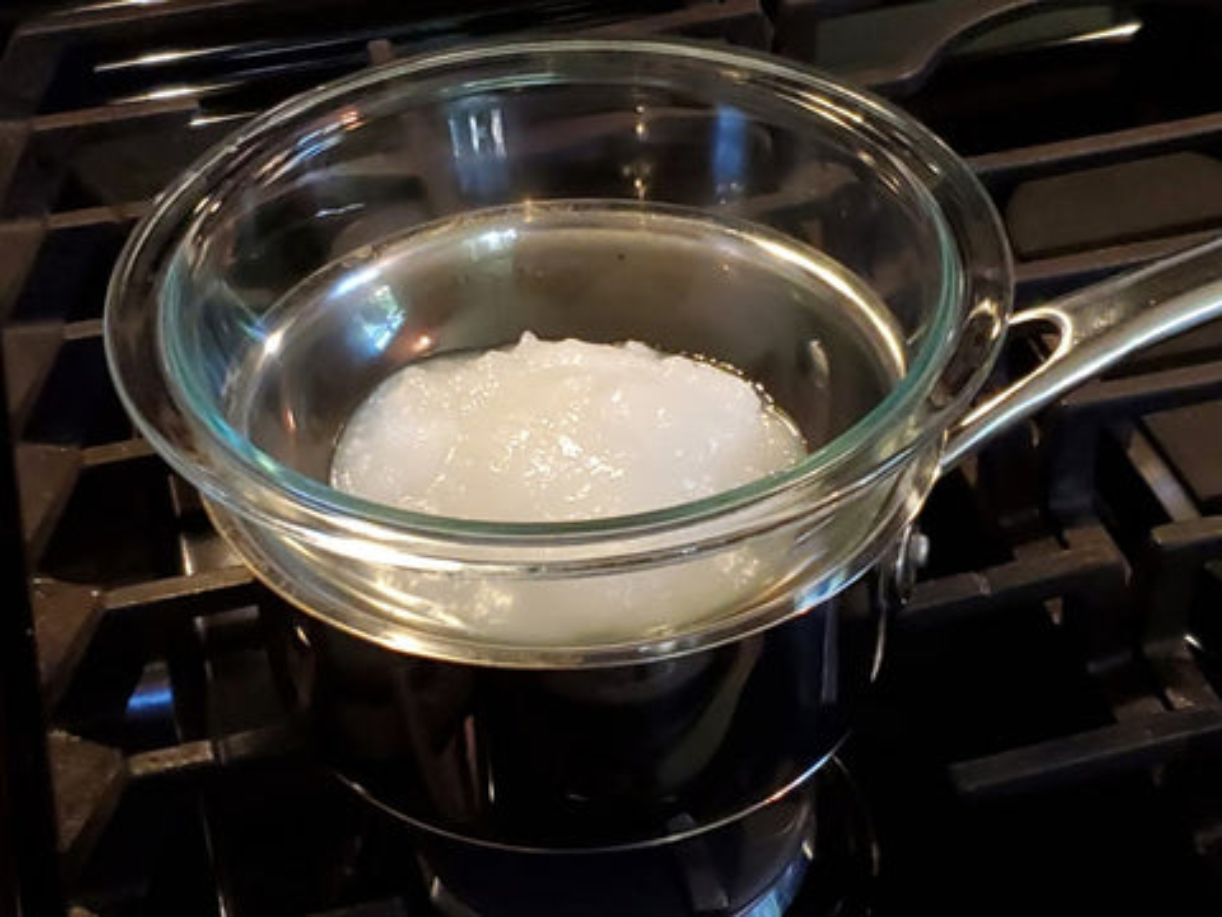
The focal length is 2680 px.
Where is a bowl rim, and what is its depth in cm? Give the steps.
Location: (594, 536)
Edge pixels: (120, 383), (1006, 314)
Size in pixels = √((1006 - 120)² + (383 - 314)²) = 889 px
Actual size ≈ 20.3 cm
Distance from the camera = focal length × actual size / size in pixels = 2680 × 20.3 / 889 = 61.2 cm
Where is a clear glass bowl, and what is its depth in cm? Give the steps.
Location: (566, 255)
Edge pixels: (108, 355), (1009, 301)
Size in pixels = √((1009 - 108)² + (355 - 301)²) = 903 px
Actual size ≈ 24.2 cm
Distance from the camera = focal length × actual size / size in pixels = 2680 × 24.2 / 903 = 71.8 cm
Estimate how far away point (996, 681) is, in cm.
73.6
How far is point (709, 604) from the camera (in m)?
0.617
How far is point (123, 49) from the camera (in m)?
0.849
